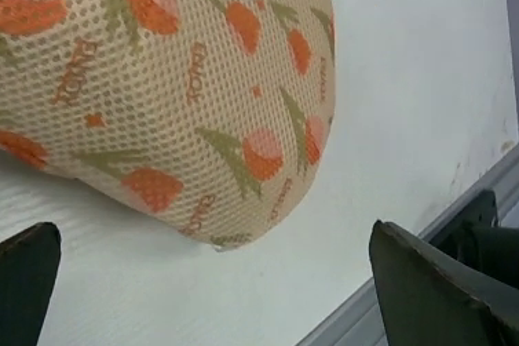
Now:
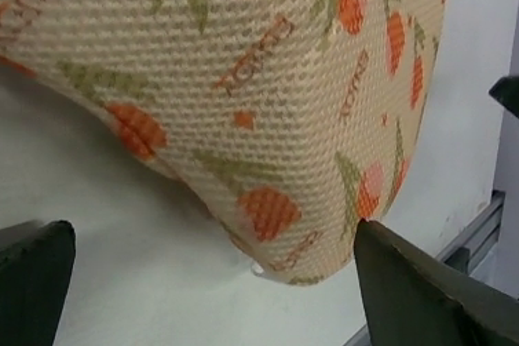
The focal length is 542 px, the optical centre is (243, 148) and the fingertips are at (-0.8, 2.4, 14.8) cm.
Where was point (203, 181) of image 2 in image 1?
[87, 174]
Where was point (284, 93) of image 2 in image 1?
[115, 93]
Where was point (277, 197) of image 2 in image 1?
[154, 174]
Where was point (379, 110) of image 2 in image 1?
[244, 85]
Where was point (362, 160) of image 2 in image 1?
[237, 129]
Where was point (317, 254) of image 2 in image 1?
[222, 214]
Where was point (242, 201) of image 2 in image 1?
[126, 183]
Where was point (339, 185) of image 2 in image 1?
[212, 154]
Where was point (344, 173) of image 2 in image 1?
[215, 142]
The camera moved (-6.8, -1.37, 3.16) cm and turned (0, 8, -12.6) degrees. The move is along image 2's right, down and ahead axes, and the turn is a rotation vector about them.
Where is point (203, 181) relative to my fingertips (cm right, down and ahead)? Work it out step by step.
In image 1: (87, 174)
Lens distortion: small
Corrected for the turn = (87, 174) rotated by (0, -8, 12.6) degrees = (0, 130)
Shift in x = 0 − 203 = -203 px
Pixels from centre = 0 − 243 = -243 px
Depth = (focal length × move right − pixels from centre × move ahead) / shift = (542 × (-6.8) − (-243) × 3.16) / (-203) = (-3685.6 − (-767.88)) / (-203) = -2917.72 / (-203) = 14.4 cm
Right of the camera = (x − centre x) × depth / focal length = (203 − 243) × 14.4 / 542 = -1.1 cm
Down from the camera = (y − centre y) × depth / focal length = (181 − 148) × 14.4 / 542 = 0.9 cm
From the fingertips = (right, down, depth) − fingertips = (-1.1, 0.9, 14.4) − (-0.8, 2.4, 14.8) = (-0.3, -1.5, -0.4) cm
Would the fingertips close on that exact spot? maybe
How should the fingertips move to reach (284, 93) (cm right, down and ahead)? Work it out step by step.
In image 1: (115, 93)
Lens distortion: small
Corrected for the turn = (115, 93) rotated by (0, -8, 12.6) degrees = (49, 54)
Shift in x = 49 − 284 = -235 px
Pixels from centre = 49 − 243 = -194 px
Depth = (focal length × move right − pixels from centre × move ahead) / shift = (542 × (-6.8) − (-194) × 3.16) / (-235) = (-3685.6 − (-613.04)) / (-235) = -3072.56 / (-235) = 13.1 cm
Right of the camera = (x − centre x) × depth / focal length = (284 − 243) × 13.1 / 542 = 1.0 cm
Down from the camera = (y − centre y) × depth / focal length = (93 − 148) × 13.1 / 542 = -1.3 cm
From the fingertips = (right, down, depth) − fingertips = (1.0, -1.3, 13.1) − (-0.8, 2.4, 14.8) = (1.8, -3.7, -1.7) cm
Would the fingertips close on that exact spot? no
